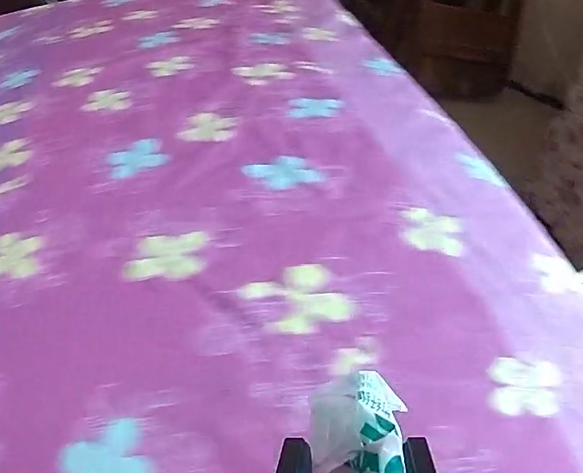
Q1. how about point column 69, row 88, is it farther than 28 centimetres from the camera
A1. Yes.

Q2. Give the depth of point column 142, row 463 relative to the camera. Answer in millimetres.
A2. 167 millimetres.

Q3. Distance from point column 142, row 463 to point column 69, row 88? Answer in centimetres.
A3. About 32.9 centimetres apart.

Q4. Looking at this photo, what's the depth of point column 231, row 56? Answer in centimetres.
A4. It's roughly 43.2 centimetres from the lens.

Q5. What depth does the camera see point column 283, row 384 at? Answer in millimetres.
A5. Looks like 198 millimetres.

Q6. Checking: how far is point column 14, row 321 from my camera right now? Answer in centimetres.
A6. Looks like 20.9 centimetres.

